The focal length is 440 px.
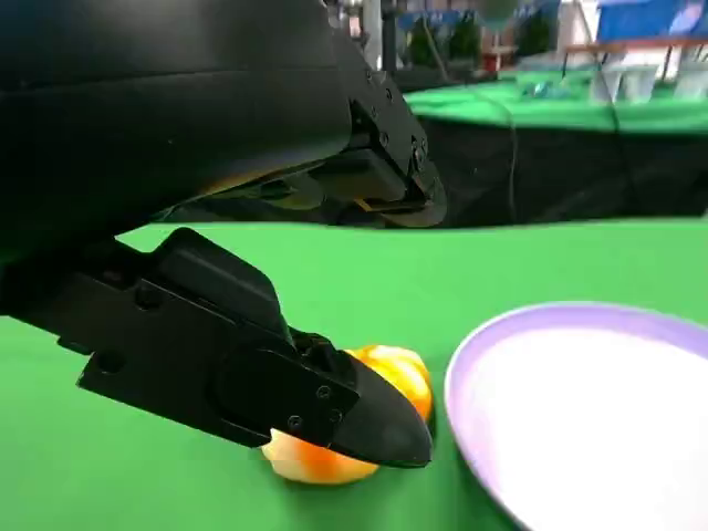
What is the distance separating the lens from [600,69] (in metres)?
0.766

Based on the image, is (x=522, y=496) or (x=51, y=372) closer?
(x=522, y=496)

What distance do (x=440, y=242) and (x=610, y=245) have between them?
17.4 centimetres

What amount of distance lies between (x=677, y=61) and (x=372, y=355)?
35.62 inches

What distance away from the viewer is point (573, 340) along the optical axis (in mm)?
299

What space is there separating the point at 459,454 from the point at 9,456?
0.259 metres

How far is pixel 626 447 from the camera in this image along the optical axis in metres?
0.221

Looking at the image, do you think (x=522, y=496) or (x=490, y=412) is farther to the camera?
(x=490, y=412)

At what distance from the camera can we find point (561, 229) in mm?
495

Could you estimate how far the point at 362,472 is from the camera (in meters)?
0.210

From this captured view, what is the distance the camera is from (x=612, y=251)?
0.436m

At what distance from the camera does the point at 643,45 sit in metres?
0.801

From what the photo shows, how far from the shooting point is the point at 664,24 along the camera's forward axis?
2.546 ft

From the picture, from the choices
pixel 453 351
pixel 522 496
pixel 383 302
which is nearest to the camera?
pixel 522 496

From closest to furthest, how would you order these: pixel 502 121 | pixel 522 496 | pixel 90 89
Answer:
pixel 90 89, pixel 522 496, pixel 502 121

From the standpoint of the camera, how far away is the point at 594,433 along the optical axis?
23.1cm

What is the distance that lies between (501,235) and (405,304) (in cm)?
18.3

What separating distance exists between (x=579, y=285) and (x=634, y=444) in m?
0.181

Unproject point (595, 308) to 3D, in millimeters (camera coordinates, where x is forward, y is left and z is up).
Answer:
(310, -169, -29)

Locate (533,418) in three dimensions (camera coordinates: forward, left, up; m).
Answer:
(0.244, -0.098, -0.086)

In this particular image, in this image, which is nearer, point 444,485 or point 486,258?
point 444,485

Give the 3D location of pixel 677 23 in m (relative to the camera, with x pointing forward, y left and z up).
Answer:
(0.767, -0.565, 0.435)

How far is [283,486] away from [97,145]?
207 mm
